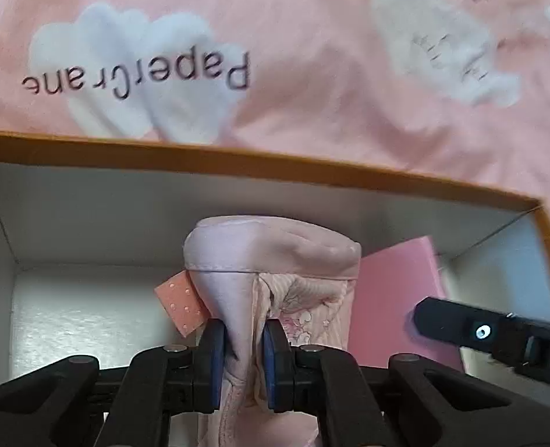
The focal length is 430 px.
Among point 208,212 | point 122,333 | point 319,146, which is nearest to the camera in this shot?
point 208,212

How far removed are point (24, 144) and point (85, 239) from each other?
0.073 m

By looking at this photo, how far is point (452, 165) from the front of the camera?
322 millimetres

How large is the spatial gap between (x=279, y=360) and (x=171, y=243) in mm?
117

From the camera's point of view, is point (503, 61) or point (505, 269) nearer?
point (505, 269)

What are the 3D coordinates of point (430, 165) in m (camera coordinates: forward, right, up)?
(0.317, 0.120, 0.045)

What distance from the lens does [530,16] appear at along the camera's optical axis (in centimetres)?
61.1

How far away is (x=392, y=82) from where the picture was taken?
1.094ft

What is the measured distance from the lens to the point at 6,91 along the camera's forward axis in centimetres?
23.3

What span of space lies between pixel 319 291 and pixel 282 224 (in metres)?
0.030

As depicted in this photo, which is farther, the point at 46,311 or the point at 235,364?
the point at 46,311

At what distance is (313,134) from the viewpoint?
0.964 feet

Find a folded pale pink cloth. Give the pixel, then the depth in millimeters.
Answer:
(275,257), 161 millimeters

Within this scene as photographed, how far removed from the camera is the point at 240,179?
0.170m

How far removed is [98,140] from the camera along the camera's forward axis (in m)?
0.138

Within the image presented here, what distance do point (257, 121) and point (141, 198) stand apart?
5.17 inches

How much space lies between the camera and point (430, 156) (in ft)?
1.034

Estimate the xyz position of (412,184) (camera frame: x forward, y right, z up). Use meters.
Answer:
(0.196, 0.065, 0.018)
